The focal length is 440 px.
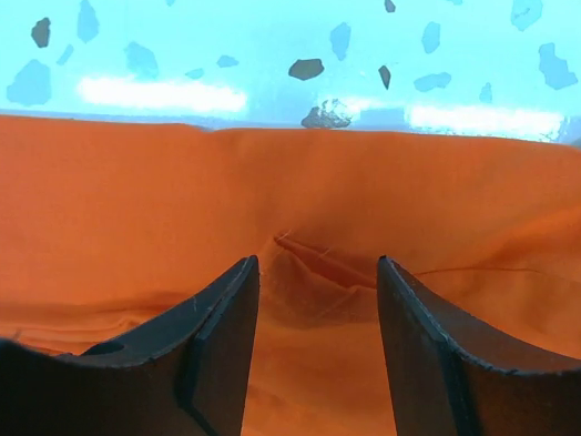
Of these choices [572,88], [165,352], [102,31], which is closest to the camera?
[165,352]

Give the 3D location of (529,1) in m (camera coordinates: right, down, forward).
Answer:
(0.089, -0.081, 0.155)

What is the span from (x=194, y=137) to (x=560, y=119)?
0.14 metres

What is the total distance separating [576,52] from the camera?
155 mm

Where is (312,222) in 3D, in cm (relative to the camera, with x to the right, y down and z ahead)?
(0.9, 0.2, 17.3)

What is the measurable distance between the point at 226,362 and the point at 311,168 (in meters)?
0.09

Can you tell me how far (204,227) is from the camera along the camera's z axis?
0.601 ft

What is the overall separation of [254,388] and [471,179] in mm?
126

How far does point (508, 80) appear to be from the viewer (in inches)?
6.36

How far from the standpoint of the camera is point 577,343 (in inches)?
6.43

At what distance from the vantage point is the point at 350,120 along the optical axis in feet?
0.57

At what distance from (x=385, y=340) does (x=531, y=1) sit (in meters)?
0.14

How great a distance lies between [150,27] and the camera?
183mm

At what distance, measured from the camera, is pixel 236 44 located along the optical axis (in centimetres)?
17.8

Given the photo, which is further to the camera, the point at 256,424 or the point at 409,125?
the point at 256,424

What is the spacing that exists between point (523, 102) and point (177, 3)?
143 mm

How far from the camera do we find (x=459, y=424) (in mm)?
62

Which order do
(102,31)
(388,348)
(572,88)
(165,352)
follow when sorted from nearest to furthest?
1. (165,352)
2. (388,348)
3. (572,88)
4. (102,31)

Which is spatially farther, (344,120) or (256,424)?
(256,424)

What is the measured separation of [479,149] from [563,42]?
0.173 ft

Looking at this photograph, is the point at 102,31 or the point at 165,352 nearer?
the point at 165,352

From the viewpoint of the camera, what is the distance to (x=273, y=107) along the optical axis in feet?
0.59

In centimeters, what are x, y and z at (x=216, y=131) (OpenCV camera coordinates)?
(-2.9, -3.5, 17.7)
